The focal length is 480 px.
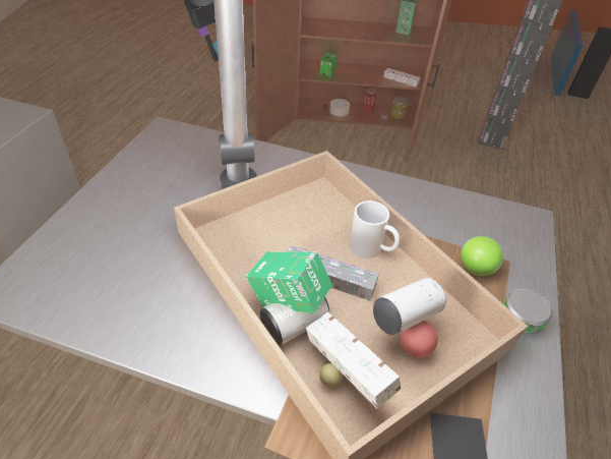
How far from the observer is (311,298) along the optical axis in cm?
81.6

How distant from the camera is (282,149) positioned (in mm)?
1313

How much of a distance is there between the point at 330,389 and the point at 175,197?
0.59 metres

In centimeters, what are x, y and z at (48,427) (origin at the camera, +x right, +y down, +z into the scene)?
(-78.2, 60.3, 147.1)

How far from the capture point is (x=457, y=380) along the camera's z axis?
0.79 metres

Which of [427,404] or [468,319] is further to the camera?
[468,319]

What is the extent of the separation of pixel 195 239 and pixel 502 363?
62.4cm

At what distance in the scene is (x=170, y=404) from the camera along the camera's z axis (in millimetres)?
1543

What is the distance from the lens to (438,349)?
2.918ft

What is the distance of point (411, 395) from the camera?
823mm

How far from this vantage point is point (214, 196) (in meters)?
1.05

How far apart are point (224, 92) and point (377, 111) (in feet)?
6.53

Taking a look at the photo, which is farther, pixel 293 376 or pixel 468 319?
pixel 468 319

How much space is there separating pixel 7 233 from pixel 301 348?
141.7cm

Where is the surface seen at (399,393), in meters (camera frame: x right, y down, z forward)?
(0.159, 0.279, 0.825)

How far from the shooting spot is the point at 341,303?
37.45 inches

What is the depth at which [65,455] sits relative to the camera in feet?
4.65

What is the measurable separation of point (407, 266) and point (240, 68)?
1.738 feet

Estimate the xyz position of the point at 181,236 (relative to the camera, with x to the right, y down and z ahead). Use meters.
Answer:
(-0.272, 0.016, 1.059)

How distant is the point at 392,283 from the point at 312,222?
0.777 ft
